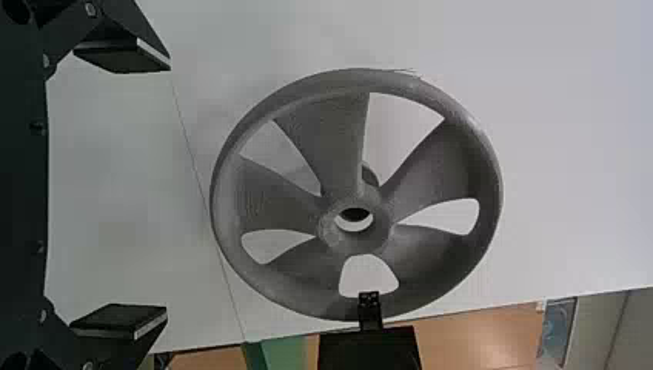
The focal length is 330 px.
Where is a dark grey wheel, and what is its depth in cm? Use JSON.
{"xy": [316, 108], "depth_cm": 27.8}
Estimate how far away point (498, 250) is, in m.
0.523
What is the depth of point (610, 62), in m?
0.417
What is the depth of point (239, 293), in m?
0.526
